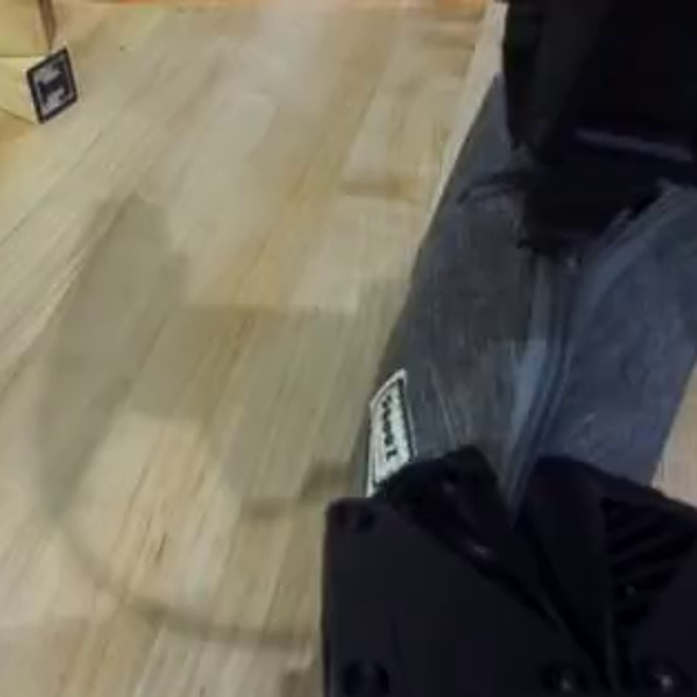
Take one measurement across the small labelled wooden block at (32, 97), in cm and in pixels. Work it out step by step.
Actual span ~ 3.0 cm
Edges: (29, 57), (35, 121)
Span in the image = sqrt((35 - 29)**2 + (121 - 57)**2) = 64 px
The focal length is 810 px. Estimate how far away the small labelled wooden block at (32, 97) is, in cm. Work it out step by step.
Distance from the camera = focal length * actual span / span in the image = 810 * 3.0 / 64 = 38.0 cm
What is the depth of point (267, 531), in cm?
27.0
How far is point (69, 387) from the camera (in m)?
0.306
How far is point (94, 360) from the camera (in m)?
0.314
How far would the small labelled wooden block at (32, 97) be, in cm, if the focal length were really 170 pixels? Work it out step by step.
Distance from the camera = focal length * actual span / span in the image = 170 * 3.0 / 64 = 8.0 cm
